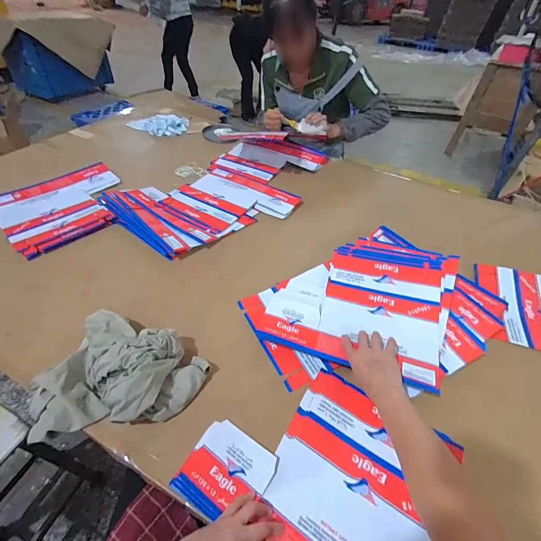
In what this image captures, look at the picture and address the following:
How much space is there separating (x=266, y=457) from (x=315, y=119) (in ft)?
3.582

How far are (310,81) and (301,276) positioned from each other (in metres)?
0.846

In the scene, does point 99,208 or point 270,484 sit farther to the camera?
point 99,208

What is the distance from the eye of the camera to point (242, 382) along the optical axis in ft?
1.923

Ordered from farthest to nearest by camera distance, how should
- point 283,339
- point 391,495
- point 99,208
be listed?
point 99,208
point 283,339
point 391,495

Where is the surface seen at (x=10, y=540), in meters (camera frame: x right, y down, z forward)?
(-0.734, 0.760, 0.844)

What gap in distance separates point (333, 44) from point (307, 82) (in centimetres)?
14.5

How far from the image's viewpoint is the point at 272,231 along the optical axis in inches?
35.18

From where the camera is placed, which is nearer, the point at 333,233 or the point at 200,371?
the point at 200,371

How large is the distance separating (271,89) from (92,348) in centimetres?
116.1

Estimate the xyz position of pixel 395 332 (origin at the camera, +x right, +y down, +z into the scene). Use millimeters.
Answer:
(254, 126, 610)

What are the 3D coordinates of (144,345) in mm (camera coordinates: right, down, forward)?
(-217, 128, 513)

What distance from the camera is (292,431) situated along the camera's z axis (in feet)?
1.651

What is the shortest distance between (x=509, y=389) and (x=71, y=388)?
812mm

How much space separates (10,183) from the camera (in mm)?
1087

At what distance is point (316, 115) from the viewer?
1.121 metres

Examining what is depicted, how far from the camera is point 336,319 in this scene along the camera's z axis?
635 millimetres

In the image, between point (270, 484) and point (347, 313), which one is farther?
point (347, 313)

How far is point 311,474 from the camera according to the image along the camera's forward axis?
0.460 meters

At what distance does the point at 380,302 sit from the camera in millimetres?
663

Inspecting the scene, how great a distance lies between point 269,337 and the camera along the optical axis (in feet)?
1.986

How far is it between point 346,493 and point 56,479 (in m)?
1.007

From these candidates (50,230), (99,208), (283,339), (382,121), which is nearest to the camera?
(283,339)
